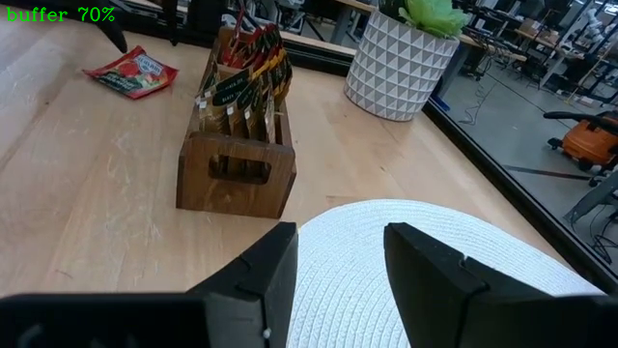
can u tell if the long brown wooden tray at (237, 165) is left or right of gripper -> left
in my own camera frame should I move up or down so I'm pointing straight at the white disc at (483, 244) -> down
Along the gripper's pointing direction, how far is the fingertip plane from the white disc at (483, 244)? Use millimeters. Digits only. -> 157
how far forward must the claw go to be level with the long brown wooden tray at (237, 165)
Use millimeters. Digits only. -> 109
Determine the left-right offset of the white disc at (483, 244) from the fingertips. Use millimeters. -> right 154
